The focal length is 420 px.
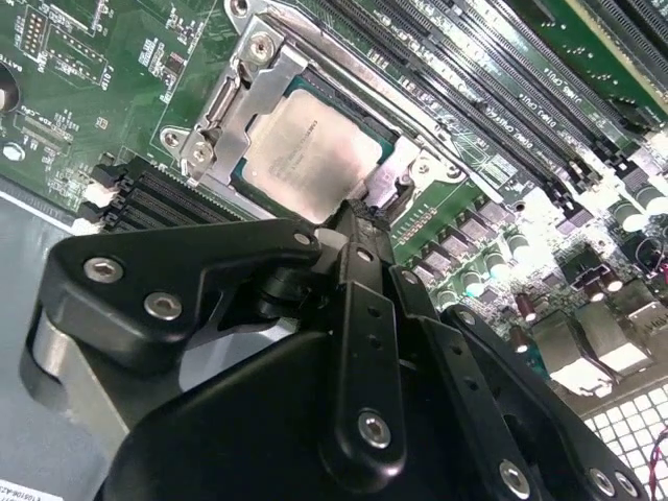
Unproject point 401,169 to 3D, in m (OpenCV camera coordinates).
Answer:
(0.026, -0.029, 0.153)

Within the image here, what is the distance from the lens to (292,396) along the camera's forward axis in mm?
70

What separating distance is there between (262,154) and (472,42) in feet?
0.26

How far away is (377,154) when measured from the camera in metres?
0.15

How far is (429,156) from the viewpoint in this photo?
0.15 m

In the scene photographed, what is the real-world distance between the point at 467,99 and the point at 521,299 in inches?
3.88

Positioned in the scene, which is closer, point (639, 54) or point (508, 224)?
point (639, 54)

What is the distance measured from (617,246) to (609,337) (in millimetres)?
39

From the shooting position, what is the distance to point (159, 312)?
0.07 meters

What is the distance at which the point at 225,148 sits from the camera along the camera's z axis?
153 mm

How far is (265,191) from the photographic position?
162 mm

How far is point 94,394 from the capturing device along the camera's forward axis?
0.210 feet

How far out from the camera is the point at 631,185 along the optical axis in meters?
0.14

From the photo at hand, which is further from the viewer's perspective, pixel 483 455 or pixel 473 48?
pixel 473 48

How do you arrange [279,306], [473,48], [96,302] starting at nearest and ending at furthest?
1. [96,302]
2. [279,306]
3. [473,48]

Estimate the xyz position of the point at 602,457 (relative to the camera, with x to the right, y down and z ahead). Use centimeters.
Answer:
(5.6, 4.3, 8.4)

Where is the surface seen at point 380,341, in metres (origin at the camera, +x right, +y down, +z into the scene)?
(0.010, 0.019, 0.083)

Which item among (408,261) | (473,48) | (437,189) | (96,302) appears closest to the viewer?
(96,302)

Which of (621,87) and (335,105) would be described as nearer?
(621,87)

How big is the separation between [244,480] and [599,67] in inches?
5.17

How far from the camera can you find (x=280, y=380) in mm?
72

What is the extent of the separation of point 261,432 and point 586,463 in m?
0.07

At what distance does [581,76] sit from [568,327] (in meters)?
0.11
